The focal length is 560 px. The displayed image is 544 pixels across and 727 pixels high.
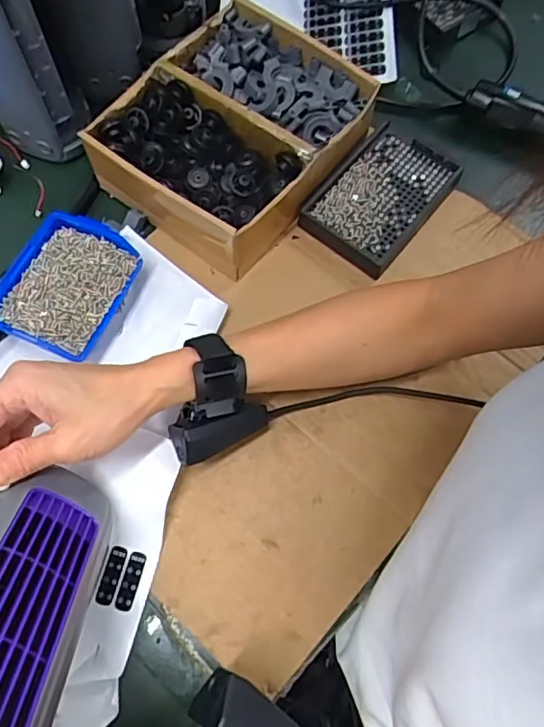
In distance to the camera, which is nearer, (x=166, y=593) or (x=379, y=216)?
(x=166, y=593)

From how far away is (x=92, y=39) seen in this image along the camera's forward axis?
1.670 ft

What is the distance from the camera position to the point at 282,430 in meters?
0.452

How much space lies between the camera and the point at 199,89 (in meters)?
0.486

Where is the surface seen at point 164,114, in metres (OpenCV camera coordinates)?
(-0.094, -0.217, 0.491)

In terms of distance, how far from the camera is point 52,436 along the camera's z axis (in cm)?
34.1

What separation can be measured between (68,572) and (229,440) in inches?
5.48

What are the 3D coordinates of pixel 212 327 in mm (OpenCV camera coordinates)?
(-49, -29, 458)

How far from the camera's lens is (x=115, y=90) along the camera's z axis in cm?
55.6

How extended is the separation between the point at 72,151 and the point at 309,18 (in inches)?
12.23

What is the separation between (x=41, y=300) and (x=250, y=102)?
0.851 feet

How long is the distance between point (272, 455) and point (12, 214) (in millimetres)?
330

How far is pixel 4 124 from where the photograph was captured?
0.514 m

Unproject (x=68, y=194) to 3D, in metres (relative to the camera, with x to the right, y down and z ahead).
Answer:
(-0.194, -0.162, 0.539)

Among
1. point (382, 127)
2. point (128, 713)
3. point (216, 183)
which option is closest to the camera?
point (128, 713)

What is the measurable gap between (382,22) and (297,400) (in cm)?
44.1

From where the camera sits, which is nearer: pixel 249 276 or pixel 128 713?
pixel 128 713

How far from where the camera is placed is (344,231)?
0.500m

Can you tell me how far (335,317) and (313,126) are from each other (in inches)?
8.05

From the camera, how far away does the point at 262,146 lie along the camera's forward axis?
0.491m

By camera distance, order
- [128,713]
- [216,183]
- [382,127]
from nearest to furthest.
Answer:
1. [128,713]
2. [216,183]
3. [382,127]

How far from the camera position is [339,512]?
0.425m

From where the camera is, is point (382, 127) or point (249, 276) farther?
point (382, 127)
